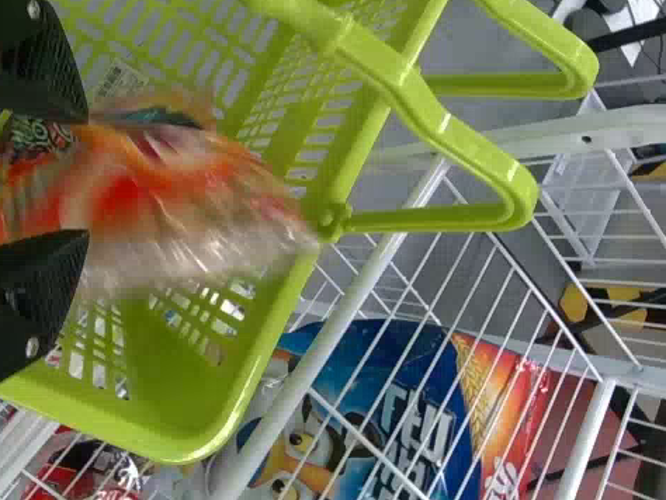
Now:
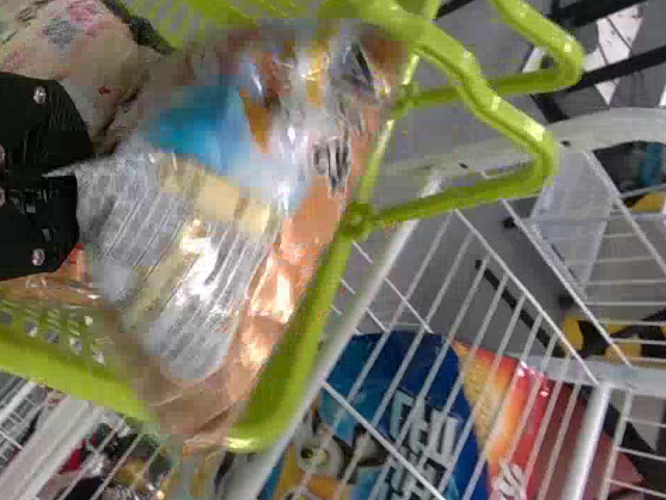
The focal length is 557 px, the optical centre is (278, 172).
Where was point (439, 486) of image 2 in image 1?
[429, 485]
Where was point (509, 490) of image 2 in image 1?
[501, 489]
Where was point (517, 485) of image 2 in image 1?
[510, 484]
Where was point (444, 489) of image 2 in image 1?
[434, 489]
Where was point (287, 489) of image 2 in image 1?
[274, 475]
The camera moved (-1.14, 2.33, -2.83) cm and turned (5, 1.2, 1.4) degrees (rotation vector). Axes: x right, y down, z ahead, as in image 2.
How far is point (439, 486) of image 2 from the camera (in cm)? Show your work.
Same point in image 1: (429, 485)
Lens distortion: small
Corrected for the turn = (429, 485) rotated by (-5, -1.2, -1.4) degrees = (433, 546)
Parallax in y = 546 - 486 = 60 px
Pixels from centre = 546 - 172 = 374 px
Depth = (focal length * move down - pixels from centre * move ahead) / parallax = (557 * 2.33 - 374 * (-2.83)) / 60 = (1297.81 - (-1058.42)) / 60 = 2356.23 / 60 = 39.3 cm
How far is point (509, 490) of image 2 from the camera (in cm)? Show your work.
Same point in image 1: (501, 489)
Lens distortion: small
Corrected for the turn = (501, 489) rotated by (-5, -1.2, -1.4) degrees = (508, 548)
Parallax in y = 548 - 490 = 58 px
Pixels from centre = 548 - 172 = 376 px
Depth = (focal length * move down - pixels from centre * move ahead) / parallax = (557 * 2.33 - 376 * (-2.83)) / 58 = (1297.81 - (-1064.08)) / 58 = 2361.89 / 58 = 40.7 cm
